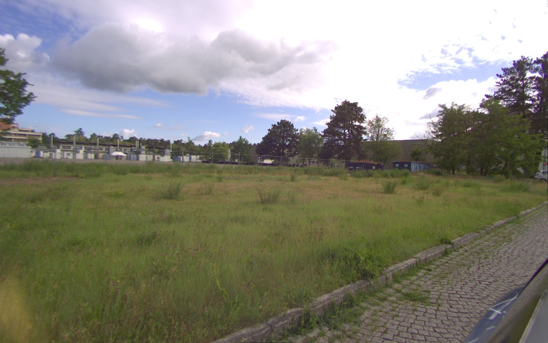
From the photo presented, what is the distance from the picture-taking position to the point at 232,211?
7.38 meters

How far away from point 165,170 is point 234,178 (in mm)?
7591

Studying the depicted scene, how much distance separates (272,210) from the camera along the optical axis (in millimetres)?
8251

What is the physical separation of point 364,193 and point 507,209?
4.94 metres

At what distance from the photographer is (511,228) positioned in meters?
7.38

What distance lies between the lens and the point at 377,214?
24.8ft

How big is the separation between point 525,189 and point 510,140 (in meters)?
23.2

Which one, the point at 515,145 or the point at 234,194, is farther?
the point at 515,145

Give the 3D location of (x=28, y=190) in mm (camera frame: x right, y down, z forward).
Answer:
(-8077, 719, 9471)

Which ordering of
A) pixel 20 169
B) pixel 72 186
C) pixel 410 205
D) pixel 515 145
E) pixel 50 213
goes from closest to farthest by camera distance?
pixel 50 213, pixel 410 205, pixel 72 186, pixel 20 169, pixel 515 145

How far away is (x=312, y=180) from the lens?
21009 mm

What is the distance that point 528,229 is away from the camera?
7.21 metres

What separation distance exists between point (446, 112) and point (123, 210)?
44.6 m

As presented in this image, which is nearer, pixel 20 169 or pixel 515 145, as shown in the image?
pixel 20 169

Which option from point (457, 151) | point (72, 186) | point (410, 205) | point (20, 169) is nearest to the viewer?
point (410, 205)

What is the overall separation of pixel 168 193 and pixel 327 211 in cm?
591

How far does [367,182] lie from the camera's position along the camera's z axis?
20929mm

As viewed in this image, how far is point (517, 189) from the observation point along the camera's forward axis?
16439 mm

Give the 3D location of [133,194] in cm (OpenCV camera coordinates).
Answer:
(-479, 88, 992)

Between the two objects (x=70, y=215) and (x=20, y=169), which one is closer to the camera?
(x=70, y=215)

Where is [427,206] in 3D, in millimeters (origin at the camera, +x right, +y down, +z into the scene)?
(5296, 1236, 9551)

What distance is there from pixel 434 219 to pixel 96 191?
10863 millimetres

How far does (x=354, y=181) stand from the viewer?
21.9 meters
